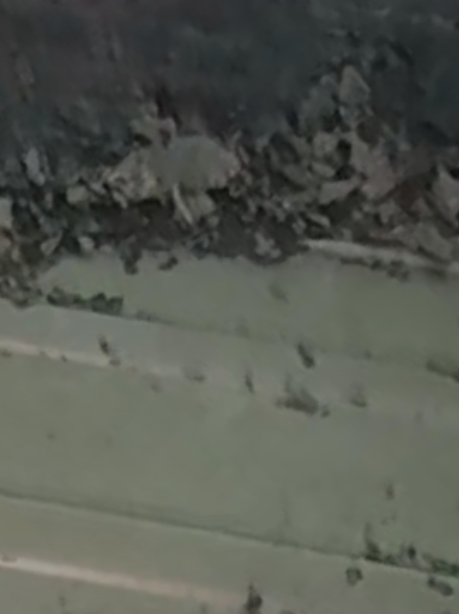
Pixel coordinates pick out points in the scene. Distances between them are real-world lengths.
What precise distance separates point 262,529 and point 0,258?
0.274 metres

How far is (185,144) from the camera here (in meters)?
0.877

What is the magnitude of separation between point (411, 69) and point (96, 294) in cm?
41.1

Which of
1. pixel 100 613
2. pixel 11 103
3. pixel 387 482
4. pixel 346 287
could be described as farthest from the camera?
pixel 11 103

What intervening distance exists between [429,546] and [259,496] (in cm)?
9.6

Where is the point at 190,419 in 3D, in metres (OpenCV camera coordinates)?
(-0.023, 0.066, 0.694)

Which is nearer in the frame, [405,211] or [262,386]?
[262,386]

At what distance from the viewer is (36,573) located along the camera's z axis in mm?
604

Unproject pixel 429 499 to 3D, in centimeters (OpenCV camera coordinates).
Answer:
(11.3, 10.9, 66.8)

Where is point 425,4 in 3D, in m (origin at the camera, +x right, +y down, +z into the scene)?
(0.182, -0.280, 1.171)

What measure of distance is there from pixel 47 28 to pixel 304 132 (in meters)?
0.278

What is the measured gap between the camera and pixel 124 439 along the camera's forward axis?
26.50 inches

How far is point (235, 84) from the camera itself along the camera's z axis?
3.281 ft

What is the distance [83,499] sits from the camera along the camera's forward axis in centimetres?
63.9

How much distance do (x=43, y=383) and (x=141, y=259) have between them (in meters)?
0.145

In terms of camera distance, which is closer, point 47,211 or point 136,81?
point 47,211

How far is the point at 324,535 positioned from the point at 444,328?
19.9 cm

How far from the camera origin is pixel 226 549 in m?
0.625

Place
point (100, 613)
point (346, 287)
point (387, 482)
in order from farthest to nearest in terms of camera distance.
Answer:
point (346, 287)
point (387, 482)
point (100, 613)

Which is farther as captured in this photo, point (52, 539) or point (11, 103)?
point (11, 103)

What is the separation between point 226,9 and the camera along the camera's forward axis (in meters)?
1.127

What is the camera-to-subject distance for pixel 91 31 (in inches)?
41.11

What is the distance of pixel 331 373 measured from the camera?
732 mm
